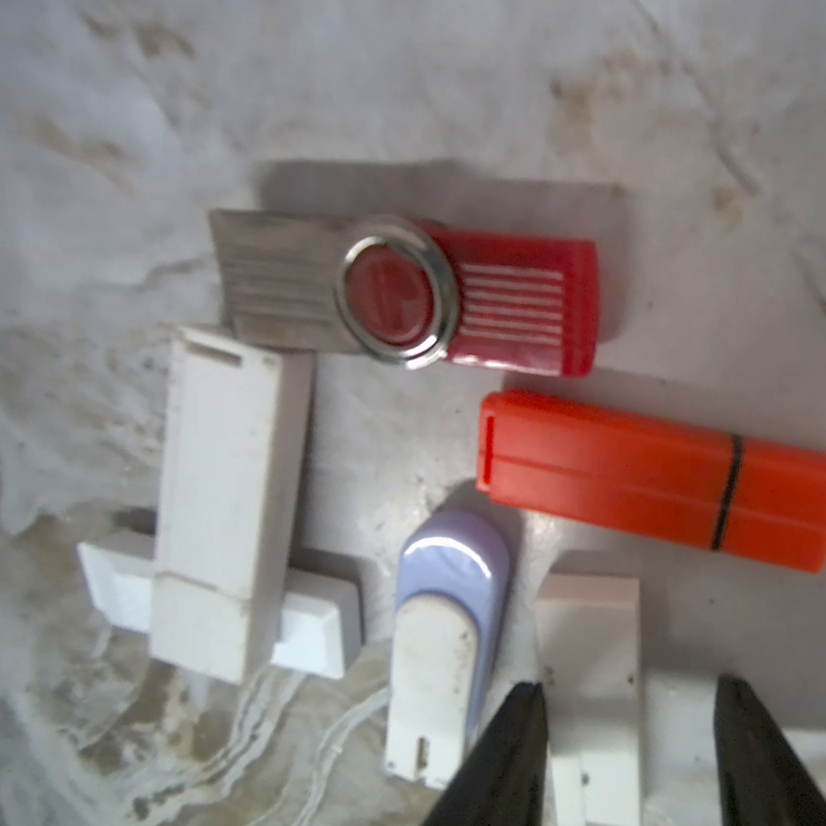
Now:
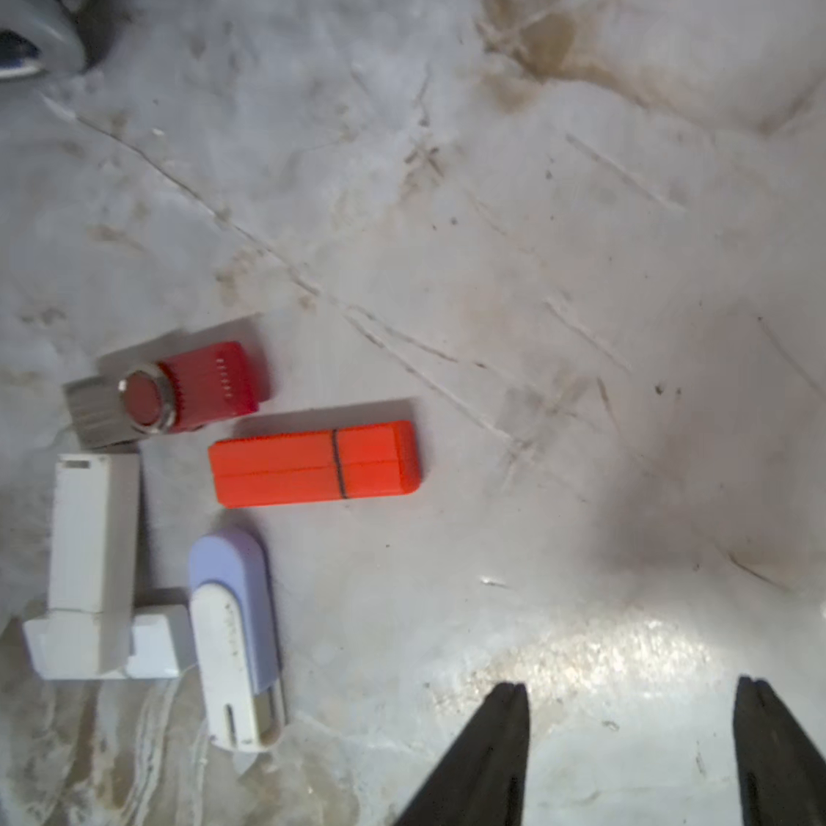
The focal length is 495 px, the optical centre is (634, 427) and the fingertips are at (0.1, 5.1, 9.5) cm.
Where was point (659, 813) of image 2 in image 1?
out of view
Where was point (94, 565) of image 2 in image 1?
[245, 531]
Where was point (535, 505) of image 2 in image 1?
out of view
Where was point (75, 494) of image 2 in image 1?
[207, 401]
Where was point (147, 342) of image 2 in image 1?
[371, 167]
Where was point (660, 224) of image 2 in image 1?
out of view
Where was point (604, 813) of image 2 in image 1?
out of view
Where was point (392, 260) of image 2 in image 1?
out of view
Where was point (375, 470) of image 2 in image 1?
[780, 530]
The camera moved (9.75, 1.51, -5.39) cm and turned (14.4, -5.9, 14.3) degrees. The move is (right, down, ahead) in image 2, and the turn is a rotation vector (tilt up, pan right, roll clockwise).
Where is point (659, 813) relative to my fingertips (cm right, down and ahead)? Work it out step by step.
Same point in image 1: out of view, so can't triangulate
Estimated depth ≈ 12.8 cm
Right of the camera ≈ 0.7 cm
Down from the camera ≈ 9.3 cm
Offset = (right, down, depth) − fingertips = (0.7, 9.3, 12.8) − (0.1, 5.1, 9.5) = (0.6, 4.2, 3.3) cm
Between the fingers? no
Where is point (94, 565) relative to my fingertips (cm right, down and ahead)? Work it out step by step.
Same point in image 1: (245, 531)
Lens distortion: small
Corrected for the turn = (245, 531) rotated by (-14.4, 5.9, -14.3) degrees = (338, 751)
Disparity in x = 338 − 94 = 244 px
Pixels from centre = 338 − 634 = -296 px
Depth = (focal length × move right − pixels from centre × move ahead) ÷ disparity = (495 × 9.75 − (-296) × (-5.39)) ÷ 244 = (4826.25 − 1595.44) ÷ 244 = 3230.81 ÷ 244 = 13.2 cm
Right of the camera ≈ -14.4 cm
Down from the camera ≈ 3.5 cm
Offset = (right, down, depth) − fingertips = (-14.4, 3.5, 13.2) − (0.1, 5.1, 9.5) = (-14.5, -1.6, 3.7) cm
Between the fingers? no
